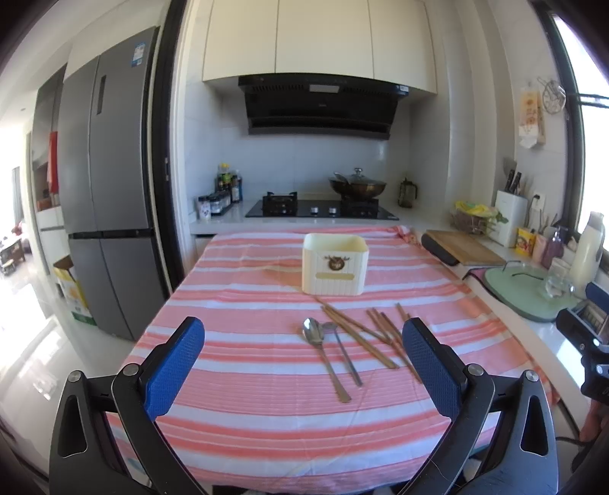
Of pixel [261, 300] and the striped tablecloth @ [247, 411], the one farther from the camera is pixel [261, 300].
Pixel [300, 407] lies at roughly 29.9 cm from the camera.
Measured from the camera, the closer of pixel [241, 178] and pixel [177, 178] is pixel [177, 178].
